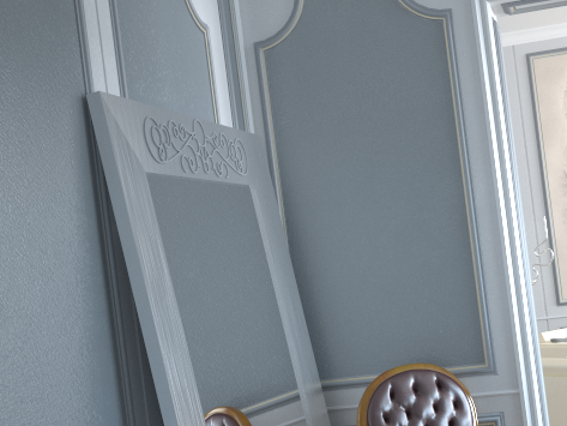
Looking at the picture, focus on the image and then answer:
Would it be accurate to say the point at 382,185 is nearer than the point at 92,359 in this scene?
No

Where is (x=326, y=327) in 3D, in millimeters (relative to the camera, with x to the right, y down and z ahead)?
(176, 463, 4304)

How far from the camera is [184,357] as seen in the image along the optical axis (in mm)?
3038

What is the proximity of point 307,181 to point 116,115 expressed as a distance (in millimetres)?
1435

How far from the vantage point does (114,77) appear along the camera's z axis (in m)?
3.18

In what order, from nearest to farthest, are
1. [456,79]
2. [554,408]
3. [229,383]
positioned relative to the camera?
[229,383] → [456,79] → [554,408]

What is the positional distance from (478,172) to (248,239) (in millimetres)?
961

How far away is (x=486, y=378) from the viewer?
13.5ft

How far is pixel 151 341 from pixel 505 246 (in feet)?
5.65

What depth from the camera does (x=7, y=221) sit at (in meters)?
2.52

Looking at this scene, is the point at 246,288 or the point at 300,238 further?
the point at 300,238

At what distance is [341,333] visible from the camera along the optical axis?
429cm

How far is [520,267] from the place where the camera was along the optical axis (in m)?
4.10

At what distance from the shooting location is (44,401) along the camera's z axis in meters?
2.56

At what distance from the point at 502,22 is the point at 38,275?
5.29 metres

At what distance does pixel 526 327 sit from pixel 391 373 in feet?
1.90

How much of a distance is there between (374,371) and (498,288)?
0.60 m

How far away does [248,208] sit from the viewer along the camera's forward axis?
397 cm

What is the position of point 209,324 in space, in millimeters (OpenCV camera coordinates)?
(-229, 347, 3314)

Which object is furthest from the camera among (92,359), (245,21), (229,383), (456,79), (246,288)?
(245,21)

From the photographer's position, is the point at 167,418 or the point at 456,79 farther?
the point at 456,79

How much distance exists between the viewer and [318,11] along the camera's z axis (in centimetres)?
434

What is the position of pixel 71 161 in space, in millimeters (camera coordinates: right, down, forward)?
(-554, -134, 2856)
